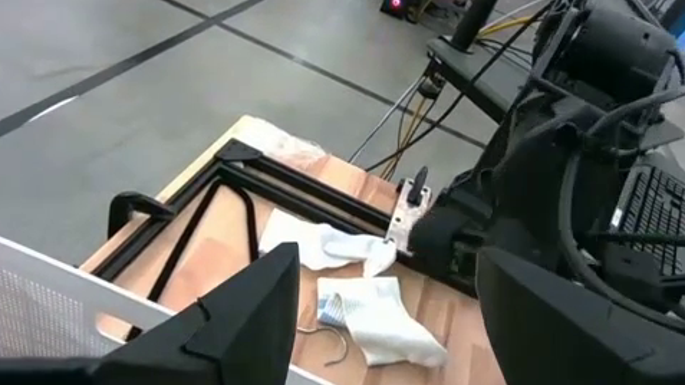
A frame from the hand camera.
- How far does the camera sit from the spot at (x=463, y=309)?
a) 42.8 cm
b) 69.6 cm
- b)
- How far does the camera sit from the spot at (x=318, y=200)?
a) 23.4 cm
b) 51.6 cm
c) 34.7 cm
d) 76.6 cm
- d)
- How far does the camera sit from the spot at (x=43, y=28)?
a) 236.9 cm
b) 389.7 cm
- a)
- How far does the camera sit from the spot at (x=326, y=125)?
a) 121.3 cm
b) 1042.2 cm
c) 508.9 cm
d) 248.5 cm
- d)
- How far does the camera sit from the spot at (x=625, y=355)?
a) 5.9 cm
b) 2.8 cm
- a)
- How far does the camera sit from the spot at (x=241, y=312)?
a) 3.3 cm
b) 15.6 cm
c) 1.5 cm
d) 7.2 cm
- d)
